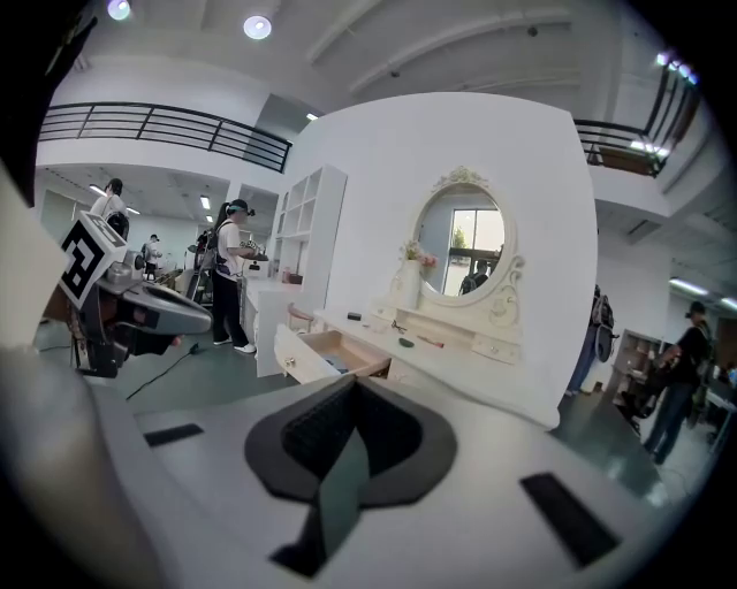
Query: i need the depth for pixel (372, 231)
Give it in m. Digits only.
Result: 1.18
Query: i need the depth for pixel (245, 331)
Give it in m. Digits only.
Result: 1.68
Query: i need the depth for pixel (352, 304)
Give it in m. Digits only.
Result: 1.30
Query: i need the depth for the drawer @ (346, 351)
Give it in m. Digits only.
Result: 0.76
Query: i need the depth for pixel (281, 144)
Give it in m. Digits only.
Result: 2.70
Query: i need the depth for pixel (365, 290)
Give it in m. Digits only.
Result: 1.20
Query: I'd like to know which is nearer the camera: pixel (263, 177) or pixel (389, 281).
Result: pixel (389, 281)
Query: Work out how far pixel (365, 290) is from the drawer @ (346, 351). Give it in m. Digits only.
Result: 0.53
